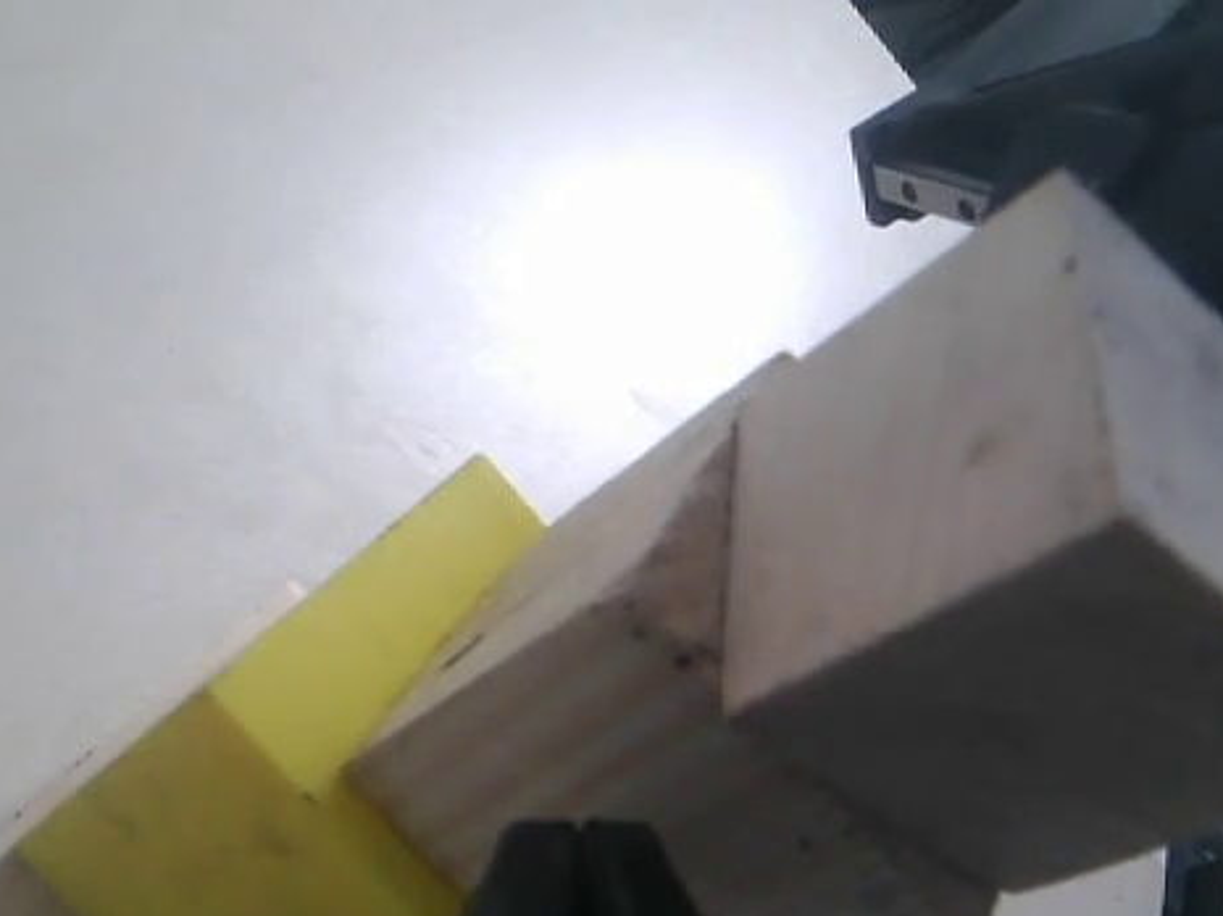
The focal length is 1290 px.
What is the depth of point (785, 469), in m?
0.122
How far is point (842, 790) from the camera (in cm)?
11.4
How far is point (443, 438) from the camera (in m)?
0.386
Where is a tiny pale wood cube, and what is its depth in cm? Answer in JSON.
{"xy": [1050, 611], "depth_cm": 9.1}
